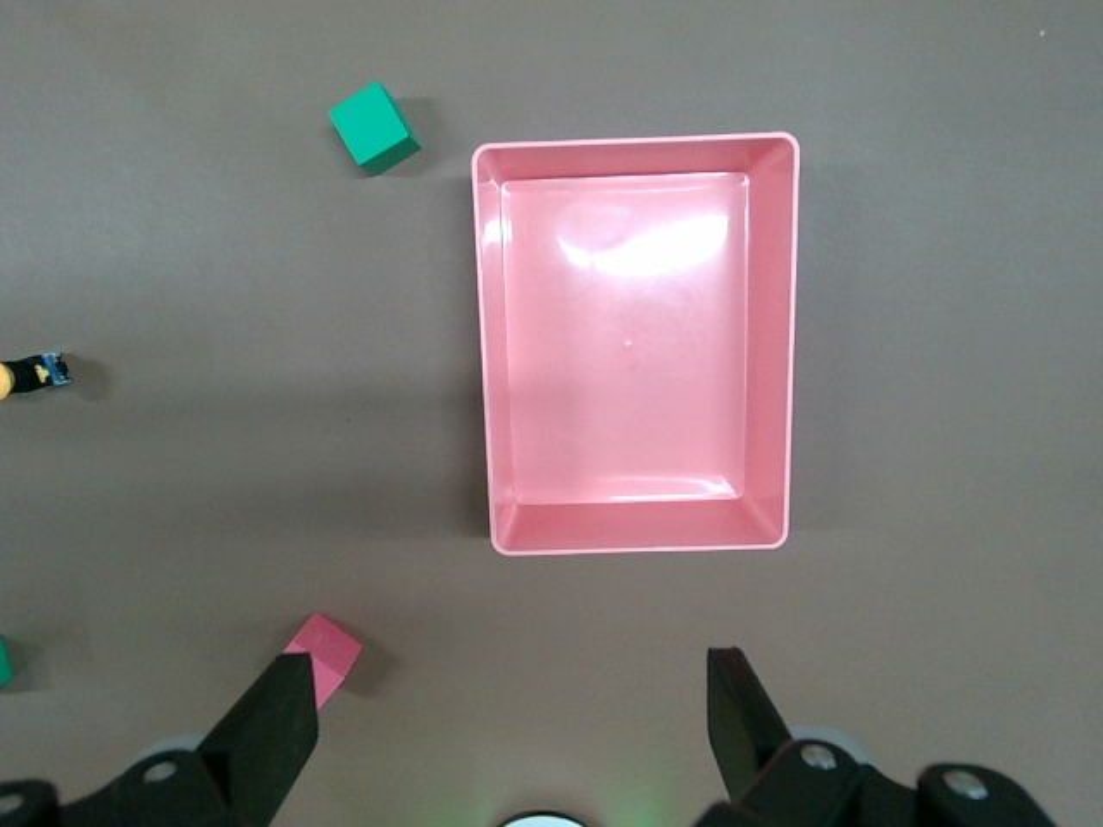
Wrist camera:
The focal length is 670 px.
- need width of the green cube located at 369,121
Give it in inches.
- Roughly 2.0 inches.
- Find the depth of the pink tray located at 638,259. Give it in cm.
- Roughly 58.7 centimetres.
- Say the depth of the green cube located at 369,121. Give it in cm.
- Roughly 52.4 centimetres.
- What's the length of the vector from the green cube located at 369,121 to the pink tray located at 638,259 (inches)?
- Roughly 9.7 inches.
